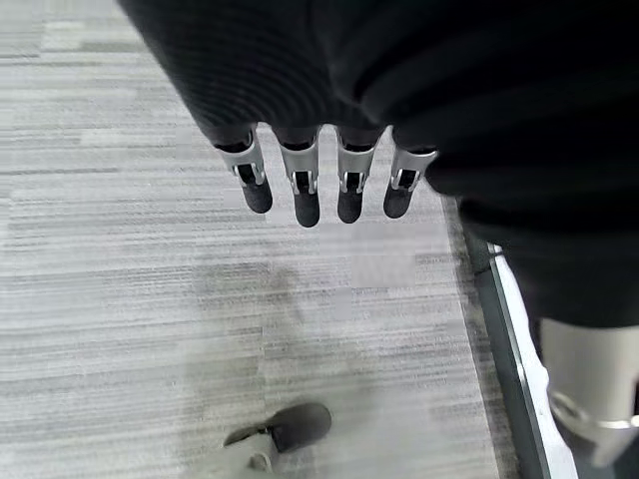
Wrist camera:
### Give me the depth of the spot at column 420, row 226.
61.5cm.

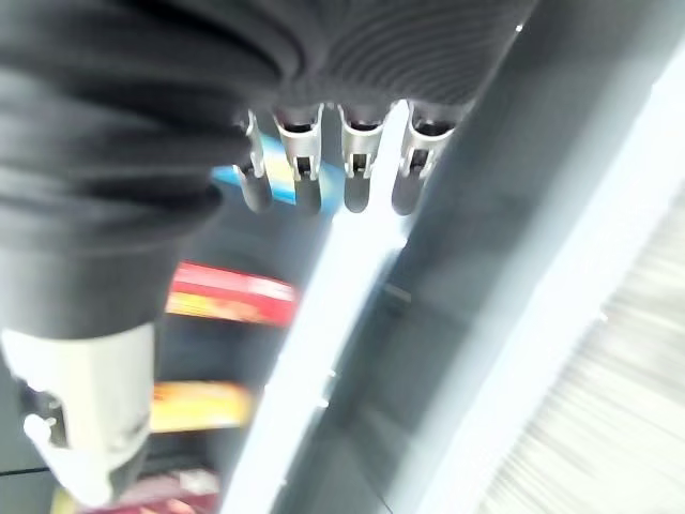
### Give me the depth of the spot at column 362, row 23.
5.4cm.

